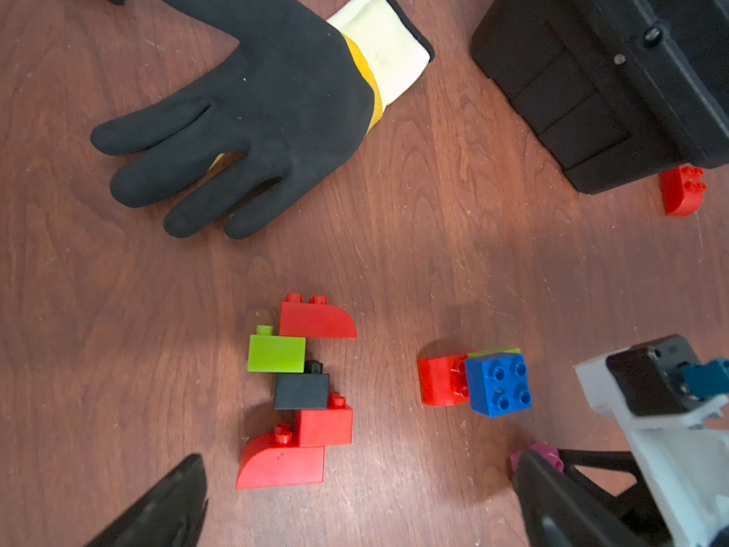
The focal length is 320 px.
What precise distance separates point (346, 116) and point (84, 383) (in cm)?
22.6

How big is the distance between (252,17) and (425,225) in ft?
0.573

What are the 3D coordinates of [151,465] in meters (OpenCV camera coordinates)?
(-0.124, 0.105, 0.181)

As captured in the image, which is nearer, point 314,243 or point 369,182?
point 314,243

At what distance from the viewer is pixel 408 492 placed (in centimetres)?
22.5

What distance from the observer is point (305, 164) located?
0.210 m

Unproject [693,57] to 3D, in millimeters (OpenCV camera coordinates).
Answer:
(205, -126, 201)

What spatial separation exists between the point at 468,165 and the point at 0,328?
1.091 feet

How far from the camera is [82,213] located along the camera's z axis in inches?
7.43

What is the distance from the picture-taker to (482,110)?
0.296 m

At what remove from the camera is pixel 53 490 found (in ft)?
0.546

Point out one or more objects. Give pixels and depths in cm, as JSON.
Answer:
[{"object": "black brick", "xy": [301, 391], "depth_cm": 18.3}, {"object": "blue brick", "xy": [499, 384], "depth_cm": 19.2}, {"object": "curved red brick", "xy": [318, 322], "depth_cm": 19.2}, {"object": "single red brick", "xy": [681, 190], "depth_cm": 34.4}, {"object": "lime green brick", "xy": [276, 354], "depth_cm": 18.1}]

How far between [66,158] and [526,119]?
1.178ft

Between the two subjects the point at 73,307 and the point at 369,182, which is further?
the point at 369,182

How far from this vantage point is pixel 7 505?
160 mm

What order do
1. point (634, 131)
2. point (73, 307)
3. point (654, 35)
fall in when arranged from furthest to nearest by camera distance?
point (634, 131), point (654, 35), point (73, 307)

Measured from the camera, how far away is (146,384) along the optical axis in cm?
18.6

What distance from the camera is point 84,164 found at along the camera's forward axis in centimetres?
19.3
